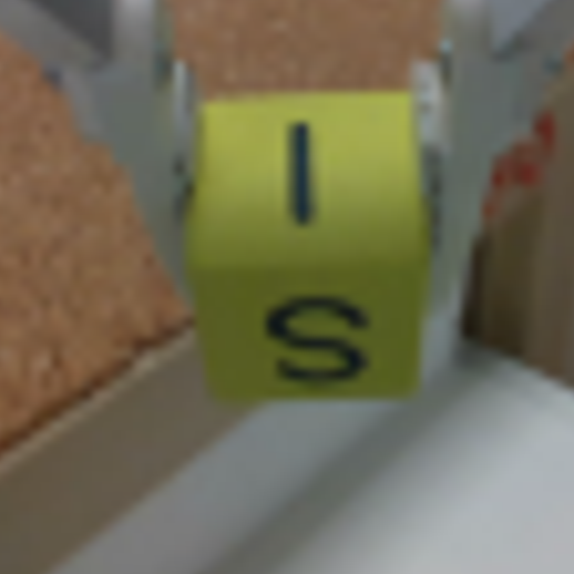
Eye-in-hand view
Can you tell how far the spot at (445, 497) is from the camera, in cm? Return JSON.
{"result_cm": 33.9}
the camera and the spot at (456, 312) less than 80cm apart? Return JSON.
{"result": true}
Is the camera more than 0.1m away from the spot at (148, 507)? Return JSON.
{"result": true}
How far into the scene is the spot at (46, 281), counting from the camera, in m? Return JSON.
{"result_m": 0.246}
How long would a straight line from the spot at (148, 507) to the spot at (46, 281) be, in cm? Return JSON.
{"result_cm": 7.2}
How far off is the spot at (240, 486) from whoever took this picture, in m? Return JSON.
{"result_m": 0.314}
